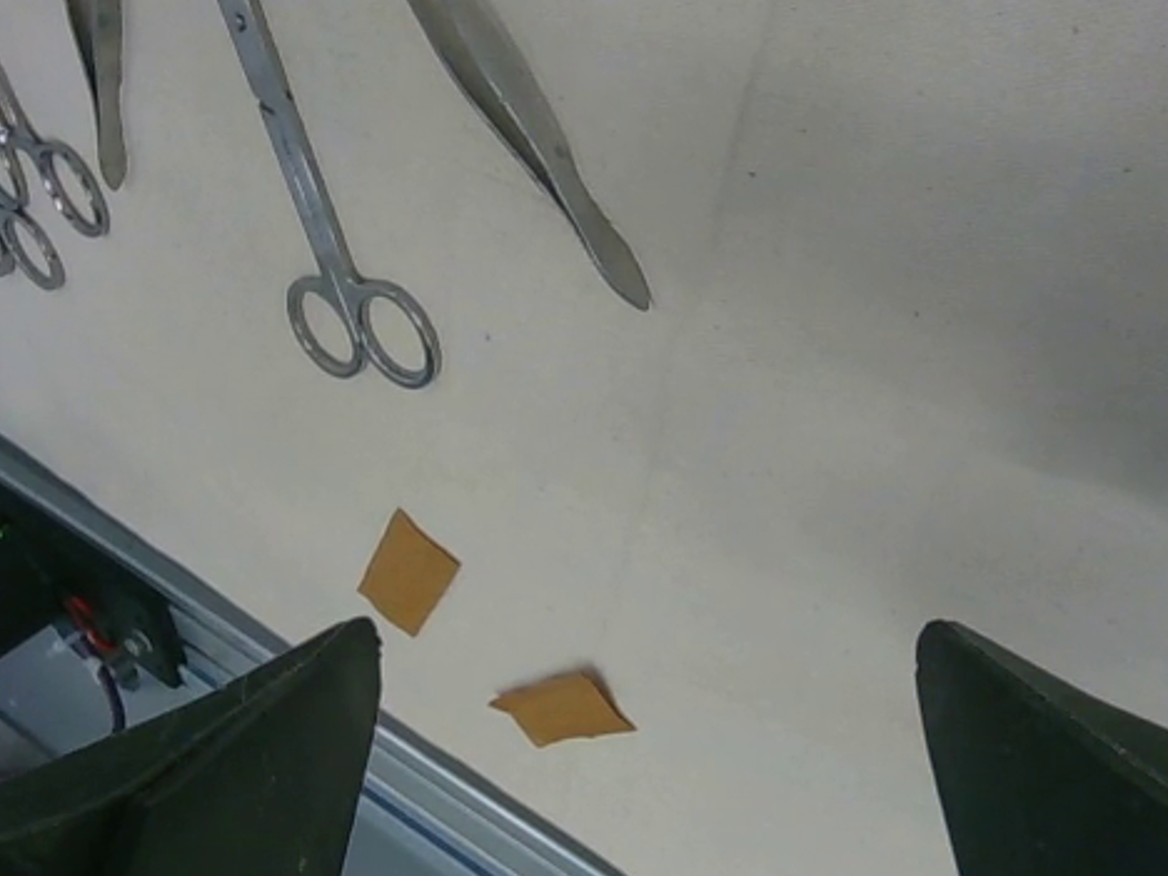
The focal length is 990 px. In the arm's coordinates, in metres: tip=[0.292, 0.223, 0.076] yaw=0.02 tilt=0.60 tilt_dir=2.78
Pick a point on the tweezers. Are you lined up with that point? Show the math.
Tweezers: at (477, 53)
Going straight down, the gripper lands at: (823, 447)
Gap right in the image ≈ -0.074 m
Gap up in the image ≈ 0.063 m
Image right, in the arm's axes = (cos(yaw), sin(yaw)) = (cos(0.02), sin(0.02)) = (1.000, 0.020)
Image up, in the arm's axes = (-sin(yaw), cos(yaw)) = (-0.020, 1.000)
Move = gap right × image right + gap up × image up = -0.074 × (1.000, 0.020) + 0.063 × (-0.020, 1.000) = (-0.075, 0.062) m
Target = tip + move = (0.292, 0.223) + (-0.075, 0.062) = (0.217, 0.285) m
Distance to move = √((-0.075)² + 0.062²) = 0.097 m
Lined up (within 0.02 m)? 0.097 ≥ 0.02, so no
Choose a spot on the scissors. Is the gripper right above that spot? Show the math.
Scissors: at (340, 285)
Going straight down, the gripper lands at: (823, 447)
Gap right in the image ≈ -0.132 m
Gap up in the image ≈ 0.002 m
Image right, in the arm's axes = (cos(yaw), sin(yaw)) = (cos(0.02), sin(0.02)) = (1.000, 0.020)
Image up, in the arm's axes = (-sin(yaw), cos(yaw)) = (-0.020, 1.000)
Move = gap right × image right + gap up × image up = -0.132 × (1.000, 0.020) + 0.002 × (-0.020, 1.000) = (-0.132, -0.001) m
Target = tip + move = (0.292, 0.223) + (-0.132, -0.001) = (0.160, 0.222) m
Distance to move = √((-0.132)² + (-0.001)²) = 0.132 m
Lined up (within 0.02 m)? 0.132 ≥ 0.02, so no
